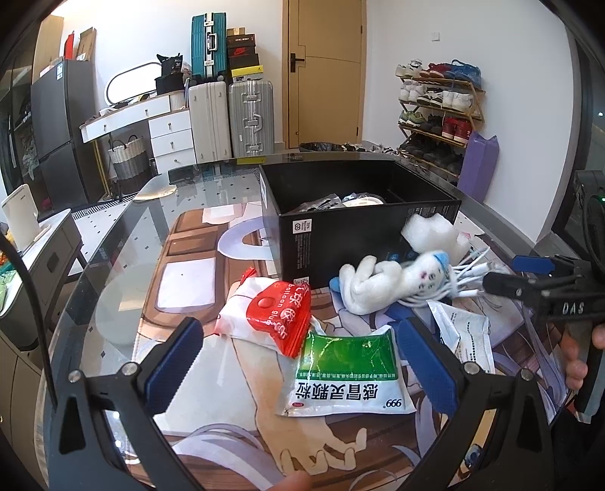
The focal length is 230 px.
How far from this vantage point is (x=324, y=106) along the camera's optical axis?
7.000 feet

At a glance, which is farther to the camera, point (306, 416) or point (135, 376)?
point (306, 416)

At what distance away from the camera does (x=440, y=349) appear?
73 mm

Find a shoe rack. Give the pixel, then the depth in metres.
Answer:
(439, 113), 1.281 metres

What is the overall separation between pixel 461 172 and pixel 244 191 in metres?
1.456

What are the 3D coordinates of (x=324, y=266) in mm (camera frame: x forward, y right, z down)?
(182, 18, 12)

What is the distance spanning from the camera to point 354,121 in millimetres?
2335

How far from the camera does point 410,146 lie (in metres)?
1.572

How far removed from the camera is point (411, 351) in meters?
0.090

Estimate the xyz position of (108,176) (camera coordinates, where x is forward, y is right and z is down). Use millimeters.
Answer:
(1521, -1800, -699)

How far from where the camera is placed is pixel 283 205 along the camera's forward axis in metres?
0.266

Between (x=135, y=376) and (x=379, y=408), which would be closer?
(x=135, y=376)

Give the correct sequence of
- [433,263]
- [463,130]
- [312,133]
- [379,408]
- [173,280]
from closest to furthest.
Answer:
[379,408] → [433,263] → [173,280] → [463,130] → [312,133]

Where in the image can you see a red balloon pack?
(278, 315)

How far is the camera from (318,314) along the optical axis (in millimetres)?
175

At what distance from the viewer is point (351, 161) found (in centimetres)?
25.9

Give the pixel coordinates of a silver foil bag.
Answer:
(463,331)

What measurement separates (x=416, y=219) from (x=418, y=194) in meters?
0.090

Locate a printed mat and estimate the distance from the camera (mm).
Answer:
(189, 287), 193 mm

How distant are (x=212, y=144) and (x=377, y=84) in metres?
1.796

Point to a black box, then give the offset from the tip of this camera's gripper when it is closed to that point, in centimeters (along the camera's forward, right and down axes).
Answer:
[363, 230], offset (4.2, 4.7, -5.0)

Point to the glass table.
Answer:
(114,246)

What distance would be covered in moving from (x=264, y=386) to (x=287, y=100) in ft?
8.042
